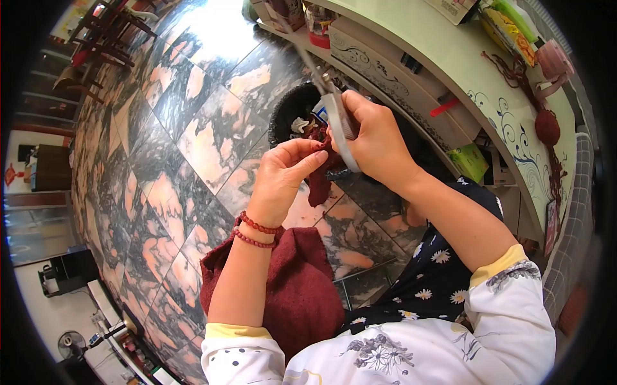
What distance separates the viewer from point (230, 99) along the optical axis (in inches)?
34.82

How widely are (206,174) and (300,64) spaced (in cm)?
70.7

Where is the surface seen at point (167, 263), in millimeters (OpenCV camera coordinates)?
(-888, 482, 1010)

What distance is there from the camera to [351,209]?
30.19 inches

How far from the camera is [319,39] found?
630mm

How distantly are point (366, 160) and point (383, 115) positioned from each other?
5.5cm

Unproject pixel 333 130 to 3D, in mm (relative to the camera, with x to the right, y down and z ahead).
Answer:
(31, -62, 196)

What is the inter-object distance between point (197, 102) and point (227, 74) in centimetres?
23.5

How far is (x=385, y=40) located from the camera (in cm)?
40.0

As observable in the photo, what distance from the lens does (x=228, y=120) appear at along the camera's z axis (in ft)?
2.878

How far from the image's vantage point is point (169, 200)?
3.199ft

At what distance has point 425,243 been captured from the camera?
0.378 meters

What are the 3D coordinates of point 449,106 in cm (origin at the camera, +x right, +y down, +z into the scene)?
(39.9, -22.8, 39.5)

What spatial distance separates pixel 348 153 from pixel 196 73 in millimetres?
1286

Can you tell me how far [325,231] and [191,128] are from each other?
887 mm

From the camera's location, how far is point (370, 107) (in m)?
0.196

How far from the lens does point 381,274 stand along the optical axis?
2.454 feet
